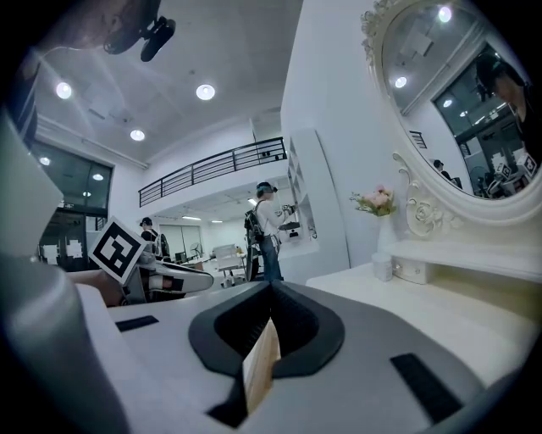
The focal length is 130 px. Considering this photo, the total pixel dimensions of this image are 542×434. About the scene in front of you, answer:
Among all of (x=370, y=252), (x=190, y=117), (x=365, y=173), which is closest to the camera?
(x=365, y=173)

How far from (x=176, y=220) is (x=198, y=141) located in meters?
3.228

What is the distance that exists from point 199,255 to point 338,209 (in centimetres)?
544.0

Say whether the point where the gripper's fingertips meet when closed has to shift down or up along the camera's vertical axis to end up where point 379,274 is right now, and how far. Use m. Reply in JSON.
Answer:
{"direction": "down", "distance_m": 0.131}

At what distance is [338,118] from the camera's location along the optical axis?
25.46 inches

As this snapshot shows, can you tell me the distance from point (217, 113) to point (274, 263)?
184.40 inches

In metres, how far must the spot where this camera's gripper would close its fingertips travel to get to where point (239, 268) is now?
2.797

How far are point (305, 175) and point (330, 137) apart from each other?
1.203 ft

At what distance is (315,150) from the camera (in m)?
1.063

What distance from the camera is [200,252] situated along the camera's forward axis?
477.7 centimetres

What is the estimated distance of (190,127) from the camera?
3.436m

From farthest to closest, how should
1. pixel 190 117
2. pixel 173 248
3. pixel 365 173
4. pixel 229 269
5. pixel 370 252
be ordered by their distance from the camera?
pixel 173 248 > pixel 190 117 > pixel 229 269 > pixel 370 252 > pixel 365 173

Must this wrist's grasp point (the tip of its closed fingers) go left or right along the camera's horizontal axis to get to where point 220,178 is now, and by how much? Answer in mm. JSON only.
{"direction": "left", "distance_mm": 1465}

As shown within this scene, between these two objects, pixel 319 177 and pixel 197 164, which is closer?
pixel 319 177

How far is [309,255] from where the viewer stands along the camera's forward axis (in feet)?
3.262

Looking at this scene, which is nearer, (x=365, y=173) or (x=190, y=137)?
(x=365, y=173)

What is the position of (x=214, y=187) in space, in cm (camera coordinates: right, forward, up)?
(-164.2, 344.1, 85.0)

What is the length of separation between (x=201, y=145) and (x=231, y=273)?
4.155m

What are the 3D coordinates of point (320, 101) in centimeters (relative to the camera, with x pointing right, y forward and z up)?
(38.4, 77.4, 92.2)

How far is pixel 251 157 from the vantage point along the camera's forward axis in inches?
137.09

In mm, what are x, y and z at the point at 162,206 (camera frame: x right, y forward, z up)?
(-3829, 3659, 385)

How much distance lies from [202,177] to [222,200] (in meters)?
0.946

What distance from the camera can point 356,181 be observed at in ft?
2.220

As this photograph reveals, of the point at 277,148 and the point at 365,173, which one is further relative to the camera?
the point at 277,148

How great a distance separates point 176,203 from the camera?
3582 mm

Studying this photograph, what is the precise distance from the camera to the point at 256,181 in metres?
3.297

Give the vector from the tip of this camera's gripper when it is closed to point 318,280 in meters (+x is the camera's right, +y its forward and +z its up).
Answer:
(0.197, 0.365, -0.205)
